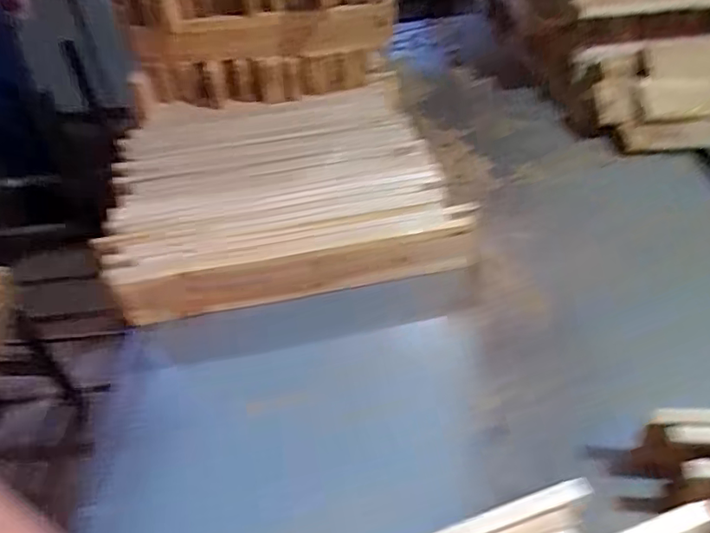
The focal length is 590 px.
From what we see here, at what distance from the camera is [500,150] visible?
1141 mm

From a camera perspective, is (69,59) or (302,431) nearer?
(302,431)

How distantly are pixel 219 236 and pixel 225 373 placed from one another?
204mm

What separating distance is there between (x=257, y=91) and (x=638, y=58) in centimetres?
71.8

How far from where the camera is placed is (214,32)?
1052mm

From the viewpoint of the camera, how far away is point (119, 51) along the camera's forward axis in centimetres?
107.7

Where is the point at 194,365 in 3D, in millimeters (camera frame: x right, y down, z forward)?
(-203, 125, 747)

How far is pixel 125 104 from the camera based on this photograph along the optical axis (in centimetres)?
118.9

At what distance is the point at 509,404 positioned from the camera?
0.681 m

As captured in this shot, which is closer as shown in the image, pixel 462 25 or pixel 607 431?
pixel 607 431

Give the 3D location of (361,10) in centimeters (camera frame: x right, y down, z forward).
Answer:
(1.2, -46.8, 108.2)

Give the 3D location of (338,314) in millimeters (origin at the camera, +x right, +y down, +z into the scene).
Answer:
(-23, 64, 790)

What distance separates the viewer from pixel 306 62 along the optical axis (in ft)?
3.711

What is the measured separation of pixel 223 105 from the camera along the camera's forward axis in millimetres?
1175

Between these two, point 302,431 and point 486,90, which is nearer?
point 302,431

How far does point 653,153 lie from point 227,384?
0.814m

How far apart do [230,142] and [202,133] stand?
0.217ft

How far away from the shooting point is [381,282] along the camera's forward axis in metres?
0.838

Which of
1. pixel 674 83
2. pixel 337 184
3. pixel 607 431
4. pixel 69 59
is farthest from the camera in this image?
pixel 69 59

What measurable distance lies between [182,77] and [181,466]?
2.472 feet

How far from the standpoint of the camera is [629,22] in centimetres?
119.5

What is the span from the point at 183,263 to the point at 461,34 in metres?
1.026

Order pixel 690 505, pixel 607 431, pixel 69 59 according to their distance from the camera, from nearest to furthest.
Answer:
pixel 690 505, pixel 607 431, pixel 69 59
